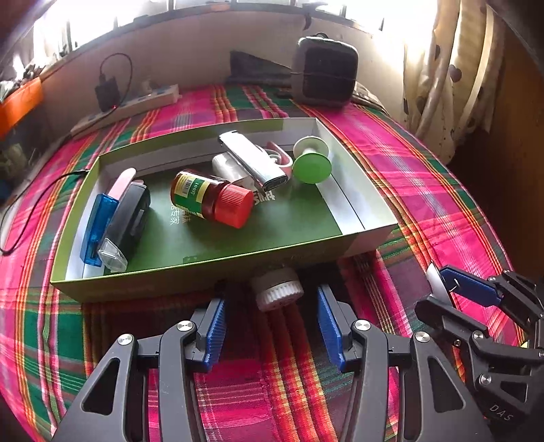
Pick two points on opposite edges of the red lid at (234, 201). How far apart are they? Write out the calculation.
Physical span: about 2.6 cm
Opposite edges: (227, 224), (240, 187)
Span in the image = sqrt((240 - 227)^2 + (224 - 187)^2) = 39 px
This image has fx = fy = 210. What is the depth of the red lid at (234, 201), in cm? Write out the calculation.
Depth = focal length * physical span / span in the image = 210 * 2.6 / 39 = 14.0 cm
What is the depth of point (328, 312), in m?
0.090
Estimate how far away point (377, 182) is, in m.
0.201
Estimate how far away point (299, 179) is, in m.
0.182
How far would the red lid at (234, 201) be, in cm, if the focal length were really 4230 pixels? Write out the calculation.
Depth = focal length * physical span / span in the image = 4230 * 2.6 / 39 = 282.0 cm
